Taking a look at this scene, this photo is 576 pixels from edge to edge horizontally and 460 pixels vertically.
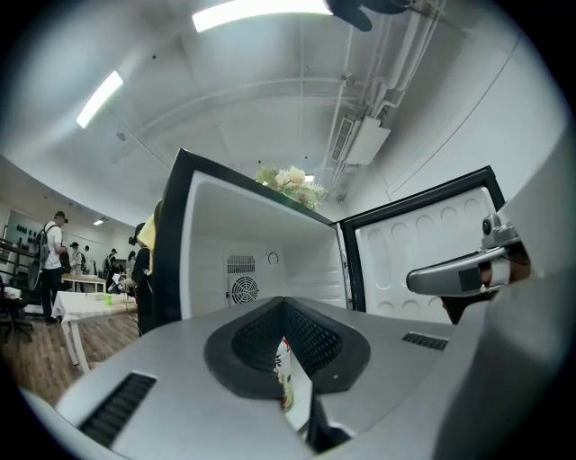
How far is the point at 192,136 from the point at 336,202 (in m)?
4.249

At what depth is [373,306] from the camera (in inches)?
10.94

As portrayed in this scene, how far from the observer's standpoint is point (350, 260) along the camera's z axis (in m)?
0.339

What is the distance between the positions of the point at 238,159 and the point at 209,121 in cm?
106.9

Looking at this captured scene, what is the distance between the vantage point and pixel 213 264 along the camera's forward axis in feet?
0.971

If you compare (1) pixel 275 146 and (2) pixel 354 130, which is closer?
(2) pixel 354 130

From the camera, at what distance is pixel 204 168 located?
0.125 m

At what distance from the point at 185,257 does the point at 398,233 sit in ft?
1.251

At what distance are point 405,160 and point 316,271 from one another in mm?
2529

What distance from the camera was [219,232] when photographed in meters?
0.267

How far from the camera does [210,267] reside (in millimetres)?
288

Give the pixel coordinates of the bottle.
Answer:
(290,387)

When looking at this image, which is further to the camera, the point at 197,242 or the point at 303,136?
the point at 303,136

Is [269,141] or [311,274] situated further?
[269,141]

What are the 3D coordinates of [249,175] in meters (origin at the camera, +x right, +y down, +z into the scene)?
(-0.997, -1.430, 3.362)

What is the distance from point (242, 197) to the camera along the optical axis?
0.535 feet

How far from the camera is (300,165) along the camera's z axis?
3189 mm

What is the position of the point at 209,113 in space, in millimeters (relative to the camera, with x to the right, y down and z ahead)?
(-1297, -1931, 1648)
